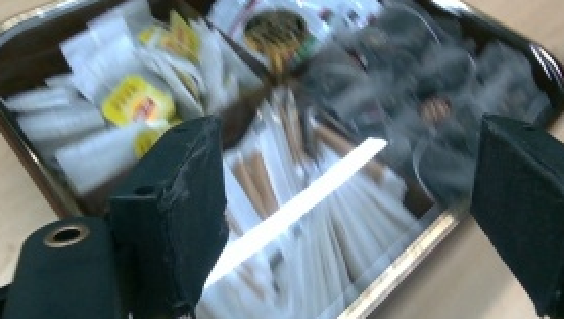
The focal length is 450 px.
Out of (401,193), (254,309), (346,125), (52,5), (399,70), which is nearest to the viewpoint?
(254,309)

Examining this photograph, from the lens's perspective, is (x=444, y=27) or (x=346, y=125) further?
(x=444, y=27)

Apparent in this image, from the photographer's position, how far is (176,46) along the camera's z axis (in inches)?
10.72

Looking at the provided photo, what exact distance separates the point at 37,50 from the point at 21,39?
0.010m

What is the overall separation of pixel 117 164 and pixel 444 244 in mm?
159

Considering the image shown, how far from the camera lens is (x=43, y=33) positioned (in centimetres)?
27.4

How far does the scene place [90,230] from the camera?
0.075m

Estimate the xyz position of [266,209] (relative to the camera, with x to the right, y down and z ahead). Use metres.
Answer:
(-0.007, 0.023, 0.208)

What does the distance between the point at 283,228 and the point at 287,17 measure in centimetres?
10.8

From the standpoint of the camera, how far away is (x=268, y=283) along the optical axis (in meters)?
0.189

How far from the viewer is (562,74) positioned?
0.764 ft

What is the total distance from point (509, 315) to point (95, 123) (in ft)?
0.780

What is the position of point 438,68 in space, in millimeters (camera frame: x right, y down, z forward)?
(92, -54, 254)

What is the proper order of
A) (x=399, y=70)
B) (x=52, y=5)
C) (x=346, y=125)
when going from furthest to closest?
(x=52, y=5) > (x=399, y=70) > (x=346, y=125)

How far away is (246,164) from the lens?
8.87 inches

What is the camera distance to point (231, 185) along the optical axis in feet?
0.721

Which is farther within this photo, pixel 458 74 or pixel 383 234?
pixel 458 74

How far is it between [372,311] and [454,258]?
9.6cm

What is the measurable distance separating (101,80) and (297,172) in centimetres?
12.8

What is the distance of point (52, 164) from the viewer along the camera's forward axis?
0.212 meters

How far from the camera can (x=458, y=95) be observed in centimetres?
24.1

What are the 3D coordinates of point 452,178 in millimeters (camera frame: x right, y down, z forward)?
(80, 9, 200)

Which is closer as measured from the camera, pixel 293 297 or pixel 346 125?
pixel 293 297
